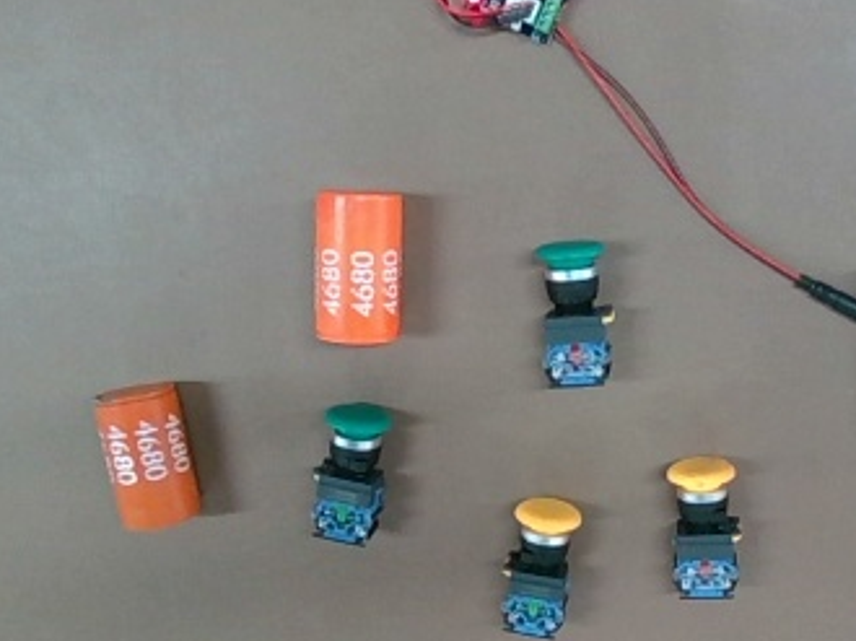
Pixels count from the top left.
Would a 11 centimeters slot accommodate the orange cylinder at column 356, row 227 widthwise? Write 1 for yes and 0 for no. 1
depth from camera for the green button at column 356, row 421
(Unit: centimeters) The depth is 57.4 centimeters.
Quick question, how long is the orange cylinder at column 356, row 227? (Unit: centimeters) Best guess, 8.0 centimeters.
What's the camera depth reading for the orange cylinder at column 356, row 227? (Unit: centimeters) About 53.5 centimeters from the camera.
